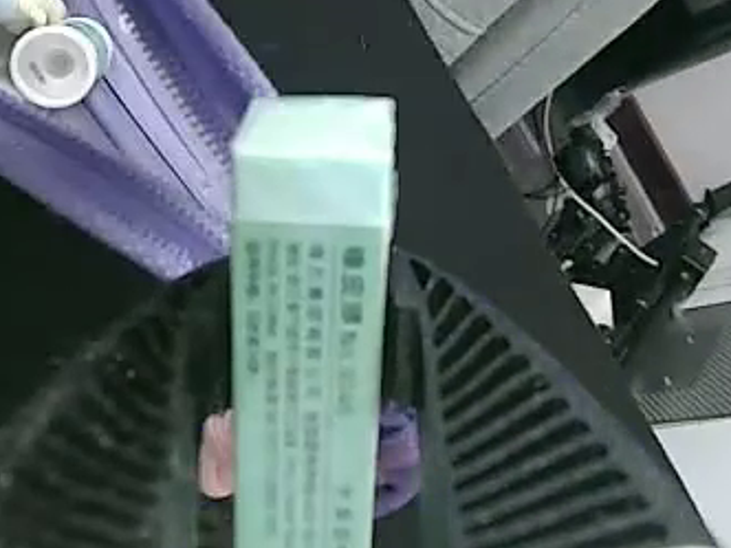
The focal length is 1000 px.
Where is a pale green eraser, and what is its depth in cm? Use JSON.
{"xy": [313, 348], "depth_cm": 12.2}
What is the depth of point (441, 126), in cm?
43.8
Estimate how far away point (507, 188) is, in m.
0.452
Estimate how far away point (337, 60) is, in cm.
41.1
